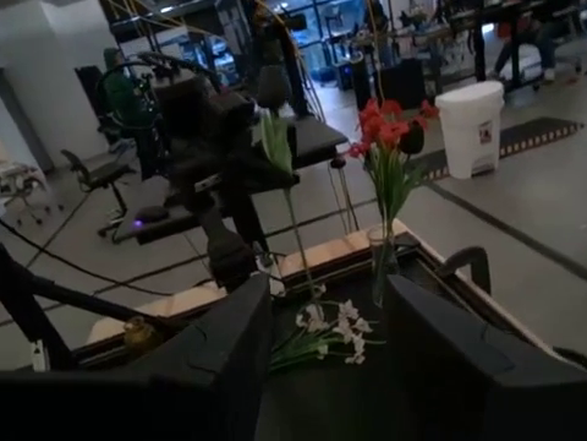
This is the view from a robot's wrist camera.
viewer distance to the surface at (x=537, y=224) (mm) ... 2260
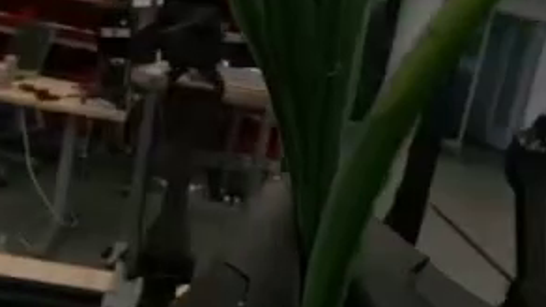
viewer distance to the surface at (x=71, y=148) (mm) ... 3337
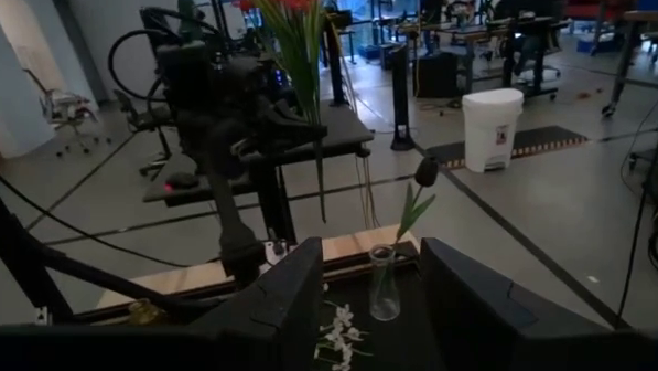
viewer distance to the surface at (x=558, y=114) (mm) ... 3937
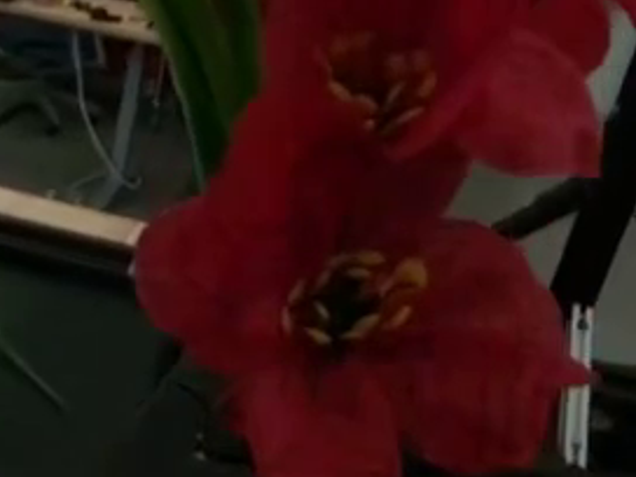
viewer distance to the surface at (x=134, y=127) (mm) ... 3176
